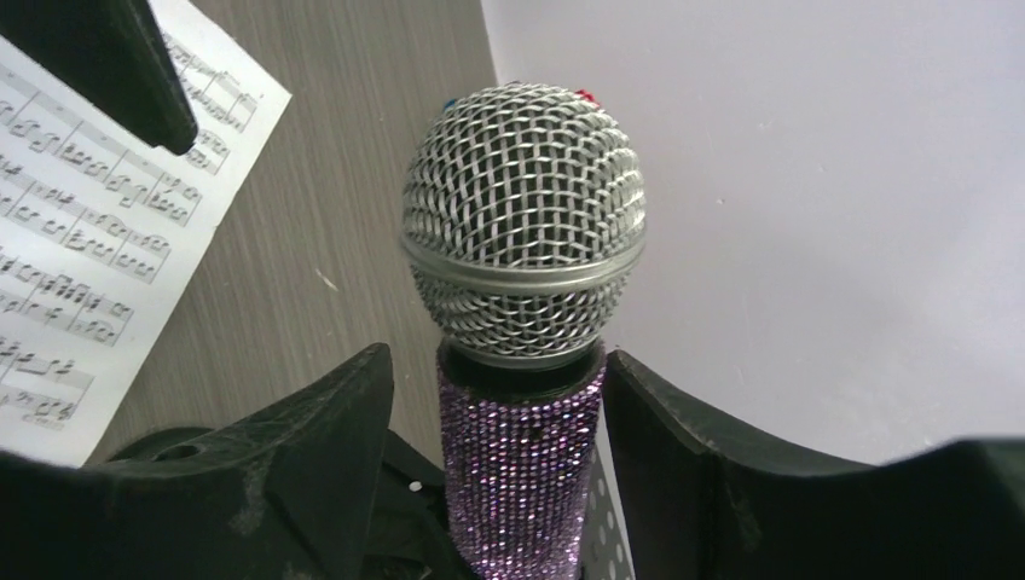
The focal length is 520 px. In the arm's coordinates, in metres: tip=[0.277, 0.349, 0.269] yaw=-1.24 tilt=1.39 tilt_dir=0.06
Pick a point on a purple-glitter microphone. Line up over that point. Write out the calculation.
Purple-glitter microphone: pixel (525, 186)
Spot straight below the gripper: (116, 423)
Gap right in the image ≈ -0.054 m (measured parallel to the ground, though from here the point appears right of the landing spot)
Gap up in the image ≈ 0.013 m
Image right, in the arm's axes = (cos(yaw), sin(yaw)) = (cos(-1.24), sin(-1.24)) = (0.325, -0.946)
Image up, in the arm's axes = (-sin(yaw), cos(yaw)) = (0.946, 0.325)
Move = gap right · image right + gap up · image up = -0.054 · (0.325, -0.946) + 0.013 · (0.946, 0.325) = (-0.005, 0.055) m
New position = tip + move = (0.277, 0.349) + (-0.005, 0.055) = (0.272, 0.404) m
Distance to move = √((-0.005)² + 0.055²) = 0.055 m
Lined up before moving (within 0.02 m)? 0.055 ≥ 0.02, so no
